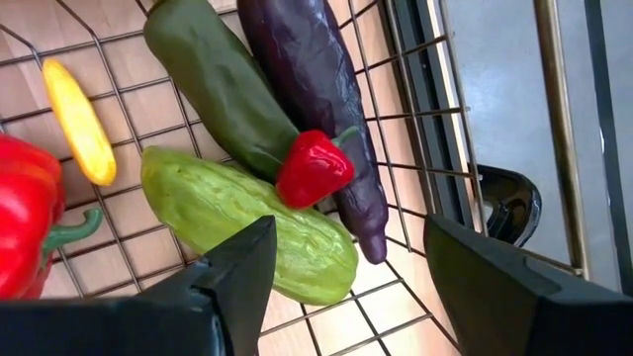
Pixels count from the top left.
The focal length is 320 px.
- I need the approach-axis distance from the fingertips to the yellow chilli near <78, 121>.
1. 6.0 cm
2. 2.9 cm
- 1
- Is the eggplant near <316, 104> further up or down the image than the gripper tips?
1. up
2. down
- 1
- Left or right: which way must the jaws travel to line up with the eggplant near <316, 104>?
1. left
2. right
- 1
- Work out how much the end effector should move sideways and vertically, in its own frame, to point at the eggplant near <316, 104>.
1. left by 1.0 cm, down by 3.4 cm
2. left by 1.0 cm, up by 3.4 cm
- 2
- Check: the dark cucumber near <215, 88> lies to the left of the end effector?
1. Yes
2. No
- 1
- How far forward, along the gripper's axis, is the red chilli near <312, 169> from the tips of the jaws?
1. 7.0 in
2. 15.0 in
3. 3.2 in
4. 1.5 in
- 4
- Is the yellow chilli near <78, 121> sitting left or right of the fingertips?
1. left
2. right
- 1
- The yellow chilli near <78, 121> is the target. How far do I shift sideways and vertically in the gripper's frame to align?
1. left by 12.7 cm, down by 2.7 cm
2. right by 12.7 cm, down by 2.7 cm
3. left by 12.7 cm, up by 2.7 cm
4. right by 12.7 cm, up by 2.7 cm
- 3
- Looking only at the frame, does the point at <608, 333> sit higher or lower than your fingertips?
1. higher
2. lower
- 2
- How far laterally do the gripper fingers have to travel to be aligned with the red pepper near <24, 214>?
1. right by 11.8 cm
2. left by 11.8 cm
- 2
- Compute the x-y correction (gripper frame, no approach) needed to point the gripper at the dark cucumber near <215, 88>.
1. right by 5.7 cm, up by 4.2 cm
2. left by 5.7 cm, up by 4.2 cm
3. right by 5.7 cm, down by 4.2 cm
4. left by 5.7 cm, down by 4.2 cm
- 2
